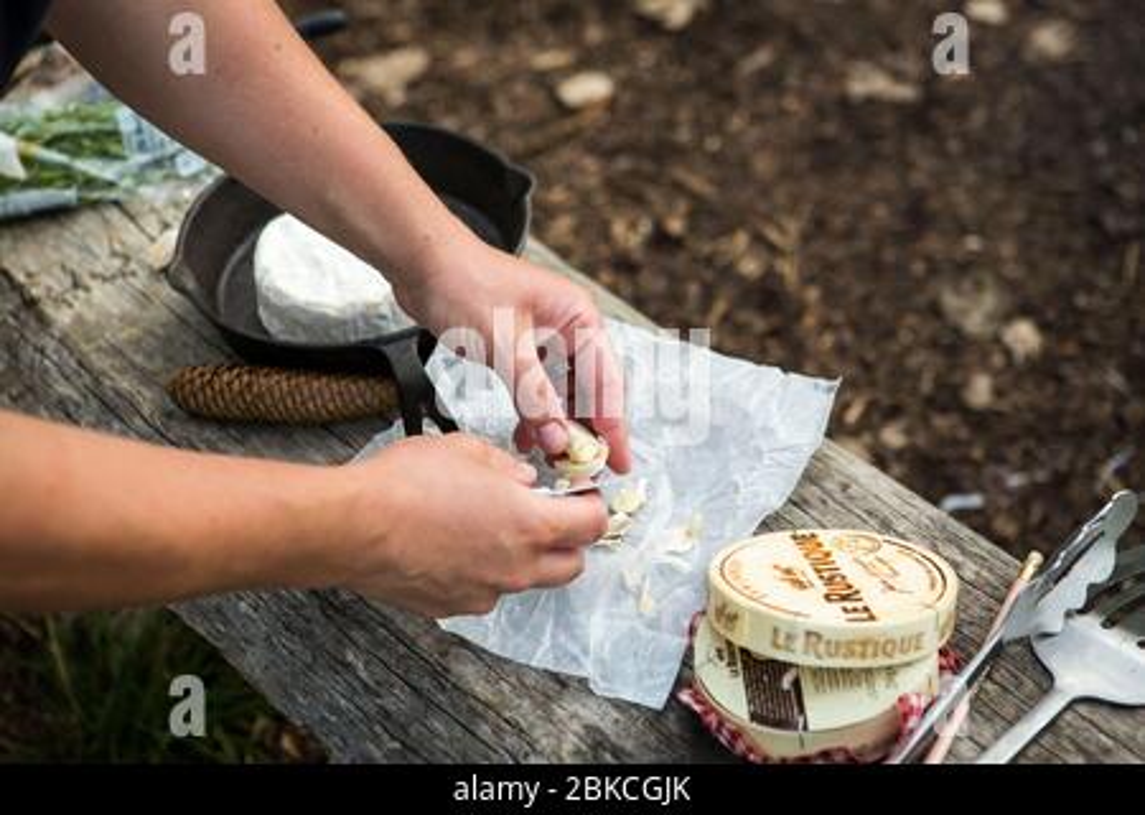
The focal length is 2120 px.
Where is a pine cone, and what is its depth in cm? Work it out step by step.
Pixel: (281, 396)
Edges: (169, 390), (395, 401)
Size in the image = √((395 - 169)² + (401 - 390)²) = 226 px
Actual size ≈ 14.5 cm
Distance = focal length · actual size / size in the image = 2120 · 14.5 / 226 = 136.0 cm
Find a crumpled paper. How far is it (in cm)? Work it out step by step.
Pixel: (680, 525)
Edges: (533, 663), (746, 362)
Size in the image = √((746 - 533)² + (663 - 362)²) = 369 px
Actual size ≈ 23.0 cm
Distance = focal length · actual size / size in the image = 2120 · 23.0 / 369 = 132.1 cm
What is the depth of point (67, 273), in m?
1.519
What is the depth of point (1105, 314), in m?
1.994
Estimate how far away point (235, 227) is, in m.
1.512
